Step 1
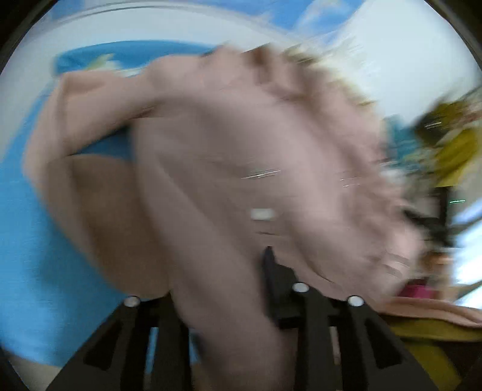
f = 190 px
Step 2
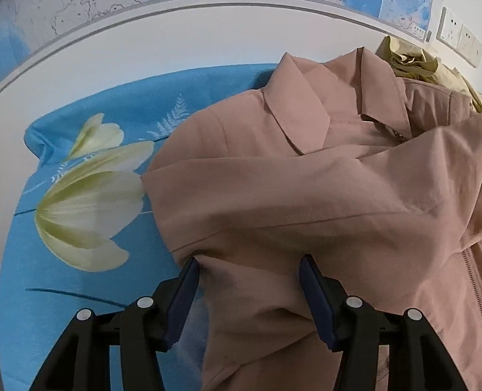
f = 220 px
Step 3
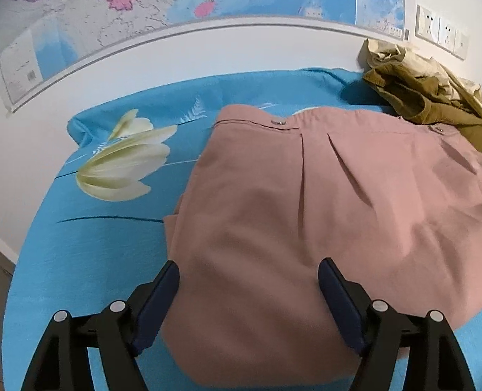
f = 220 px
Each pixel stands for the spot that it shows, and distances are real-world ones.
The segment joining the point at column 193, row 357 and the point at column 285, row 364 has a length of 2 inches.
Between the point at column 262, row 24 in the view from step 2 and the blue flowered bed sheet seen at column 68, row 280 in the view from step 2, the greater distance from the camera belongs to the point at column 262, row 24 in the view from step 2.
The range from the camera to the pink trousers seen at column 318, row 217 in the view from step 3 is 5 inches.
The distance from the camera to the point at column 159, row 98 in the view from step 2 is 11 inches.
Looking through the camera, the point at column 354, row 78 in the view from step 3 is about 14 inches away.
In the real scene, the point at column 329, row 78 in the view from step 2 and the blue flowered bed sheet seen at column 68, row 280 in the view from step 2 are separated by 15 inches, point to point.
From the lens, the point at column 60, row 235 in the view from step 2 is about 6 inches away.
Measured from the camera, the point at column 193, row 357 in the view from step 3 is 4 inches away.
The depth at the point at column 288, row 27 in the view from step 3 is 12 inches.
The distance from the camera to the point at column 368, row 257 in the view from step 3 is 5 inches.
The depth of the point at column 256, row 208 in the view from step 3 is 6 inches.
